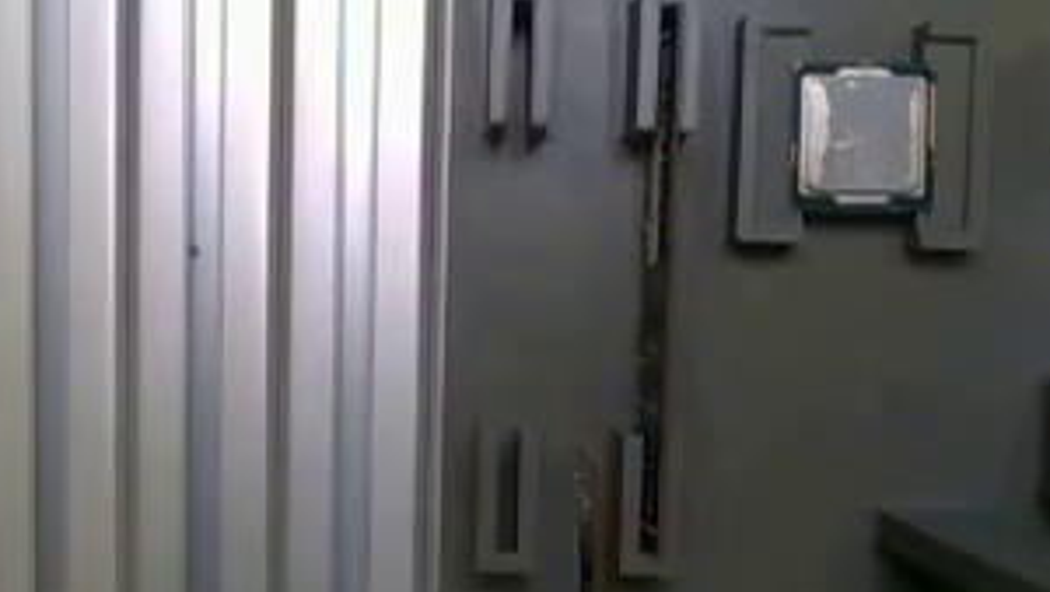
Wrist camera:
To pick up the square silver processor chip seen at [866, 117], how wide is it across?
~33 mm

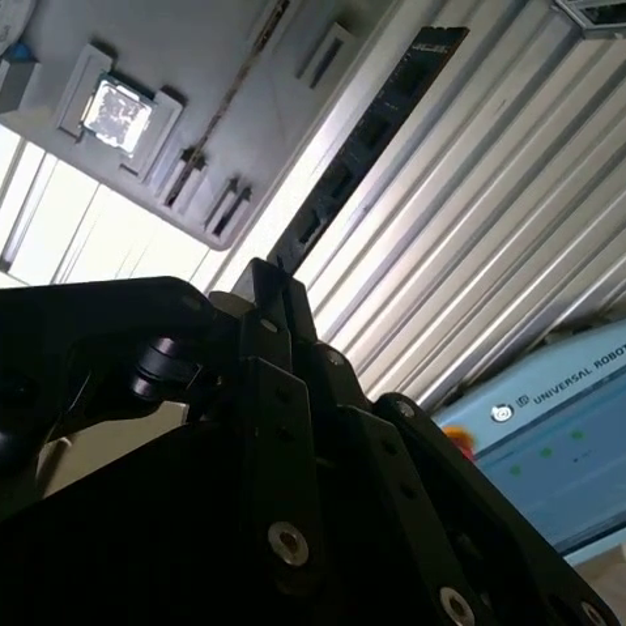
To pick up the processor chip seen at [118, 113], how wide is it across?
~36 mm

